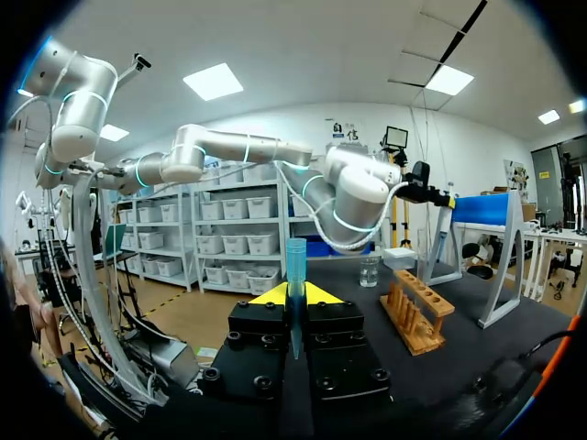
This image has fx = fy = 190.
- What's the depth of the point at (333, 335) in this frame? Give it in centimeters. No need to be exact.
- 7 centimeters.
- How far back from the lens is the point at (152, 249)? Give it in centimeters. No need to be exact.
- 235 centimeters.
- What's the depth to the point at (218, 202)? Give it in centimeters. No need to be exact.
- 224 centimeters.
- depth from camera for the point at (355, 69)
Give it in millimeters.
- 1749 millimeters.
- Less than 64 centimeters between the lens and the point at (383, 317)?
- Yes.
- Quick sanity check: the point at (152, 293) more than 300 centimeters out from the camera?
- No.
